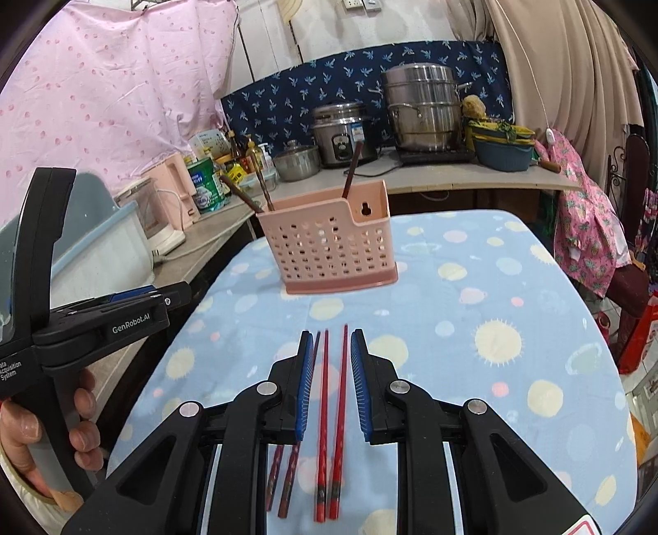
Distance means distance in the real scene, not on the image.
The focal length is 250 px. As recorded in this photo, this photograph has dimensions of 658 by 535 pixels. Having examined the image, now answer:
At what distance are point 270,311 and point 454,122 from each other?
836 millimetres

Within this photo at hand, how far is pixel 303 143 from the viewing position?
3.905 ft

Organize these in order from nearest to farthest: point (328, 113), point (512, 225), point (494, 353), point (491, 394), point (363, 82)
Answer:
1. point (491, 394)
2. point (494, 353)
3. point (512, 225)
4. point (328, 113)
5. point (363, 82)

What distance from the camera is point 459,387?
223 millimetres

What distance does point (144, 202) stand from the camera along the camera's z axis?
610mm

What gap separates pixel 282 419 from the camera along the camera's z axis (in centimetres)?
6.7

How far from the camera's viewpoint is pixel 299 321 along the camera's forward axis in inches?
14.47

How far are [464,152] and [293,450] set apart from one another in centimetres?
94.0

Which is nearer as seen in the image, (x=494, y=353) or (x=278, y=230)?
(x=494, y=353)

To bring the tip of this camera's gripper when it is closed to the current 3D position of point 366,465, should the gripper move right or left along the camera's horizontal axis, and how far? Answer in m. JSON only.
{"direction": "right", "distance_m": 0.031}

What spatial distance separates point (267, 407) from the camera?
0.234 ft

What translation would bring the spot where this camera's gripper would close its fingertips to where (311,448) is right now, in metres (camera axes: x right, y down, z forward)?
(-0.020, 0.135, 0.082)

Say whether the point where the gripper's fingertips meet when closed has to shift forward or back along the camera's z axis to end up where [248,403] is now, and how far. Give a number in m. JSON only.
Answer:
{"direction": "back", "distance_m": 0.060}

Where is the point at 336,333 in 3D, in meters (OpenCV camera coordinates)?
(0.007, 0.075, 0.330)

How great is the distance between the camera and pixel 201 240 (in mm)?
591

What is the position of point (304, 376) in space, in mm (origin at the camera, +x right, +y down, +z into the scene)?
(-10, 37, 89)

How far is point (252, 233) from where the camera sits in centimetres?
79.1

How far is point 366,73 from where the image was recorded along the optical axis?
877 millimetres

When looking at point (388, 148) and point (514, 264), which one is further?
point (388, 148)

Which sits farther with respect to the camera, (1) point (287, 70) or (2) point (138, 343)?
(1) point (287, 70)

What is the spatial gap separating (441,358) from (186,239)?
0.680m

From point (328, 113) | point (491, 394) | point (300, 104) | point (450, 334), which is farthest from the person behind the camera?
point (300, 104)

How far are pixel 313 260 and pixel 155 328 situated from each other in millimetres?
274

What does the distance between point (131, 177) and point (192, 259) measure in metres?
0.494

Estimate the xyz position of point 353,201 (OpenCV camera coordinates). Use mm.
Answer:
(35, -114, 377)

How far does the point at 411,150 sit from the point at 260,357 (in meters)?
0.826

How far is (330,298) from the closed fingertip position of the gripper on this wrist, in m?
0.261
